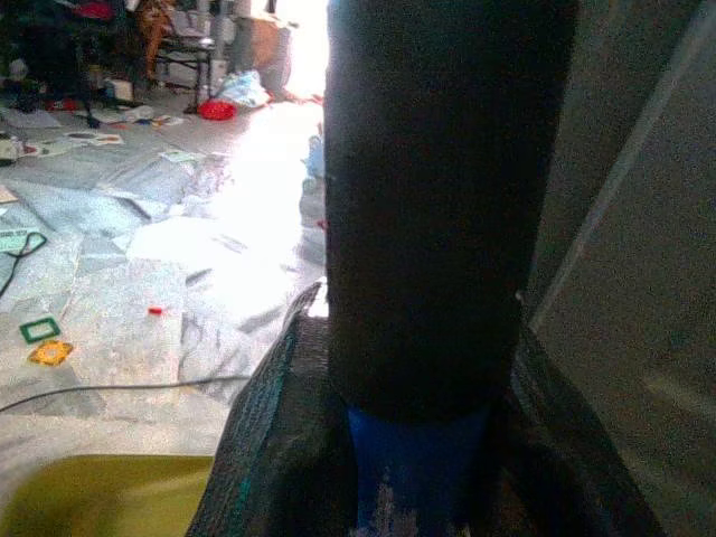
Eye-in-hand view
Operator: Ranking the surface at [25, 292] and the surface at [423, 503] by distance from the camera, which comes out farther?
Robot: surface at [25, 292]
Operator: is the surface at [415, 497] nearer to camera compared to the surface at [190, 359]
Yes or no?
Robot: yes
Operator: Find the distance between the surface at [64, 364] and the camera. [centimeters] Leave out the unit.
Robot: 106
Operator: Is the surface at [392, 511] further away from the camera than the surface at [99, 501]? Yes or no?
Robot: no
